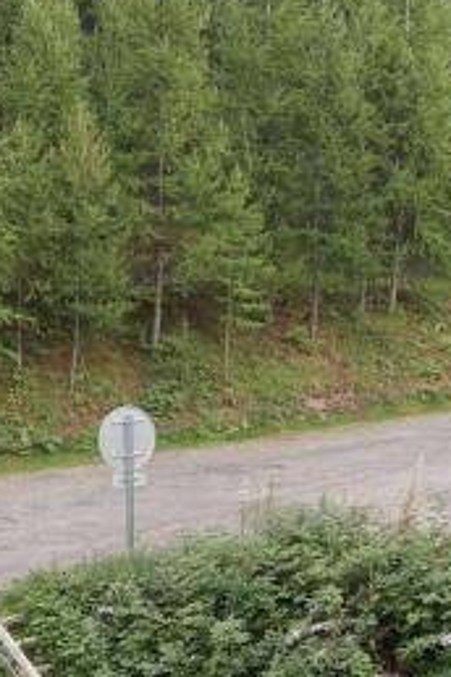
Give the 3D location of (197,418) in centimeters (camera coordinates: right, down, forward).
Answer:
(-57, 170, 2119)

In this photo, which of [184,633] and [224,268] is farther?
[224,268]

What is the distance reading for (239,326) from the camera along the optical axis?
24399mm

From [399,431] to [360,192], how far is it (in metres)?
6.49

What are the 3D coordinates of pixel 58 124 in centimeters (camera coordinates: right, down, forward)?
(-337, -433, 2135)

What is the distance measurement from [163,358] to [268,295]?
4201 mm

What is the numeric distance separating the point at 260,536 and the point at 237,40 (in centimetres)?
1642

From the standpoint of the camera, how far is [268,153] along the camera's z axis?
2463 cm

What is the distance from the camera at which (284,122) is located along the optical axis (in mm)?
24803

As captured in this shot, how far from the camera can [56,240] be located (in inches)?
812

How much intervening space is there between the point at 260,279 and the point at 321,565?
14087 millimetres

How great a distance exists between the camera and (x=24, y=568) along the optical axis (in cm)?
1293

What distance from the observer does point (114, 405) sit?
20779 mm

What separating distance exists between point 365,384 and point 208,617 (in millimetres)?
14365

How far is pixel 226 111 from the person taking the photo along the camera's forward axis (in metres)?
24.9

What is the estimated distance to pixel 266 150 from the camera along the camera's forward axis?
2472 centimetres

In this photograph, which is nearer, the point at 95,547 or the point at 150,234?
the point at 95,547

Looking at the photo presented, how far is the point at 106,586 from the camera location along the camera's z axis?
1131cm

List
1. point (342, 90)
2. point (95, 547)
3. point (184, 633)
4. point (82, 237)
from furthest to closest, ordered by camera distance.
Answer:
point (342, 90)
point (82, 237)
point (95, 547)
point (184, 633)

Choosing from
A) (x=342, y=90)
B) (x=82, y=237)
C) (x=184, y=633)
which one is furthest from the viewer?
(x=342, y=90)

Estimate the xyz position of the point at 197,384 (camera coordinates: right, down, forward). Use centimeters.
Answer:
(-59, 103, 2219)

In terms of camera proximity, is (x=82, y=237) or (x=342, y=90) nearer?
(x=82, y=237)

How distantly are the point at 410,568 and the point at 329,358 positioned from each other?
14462 mm
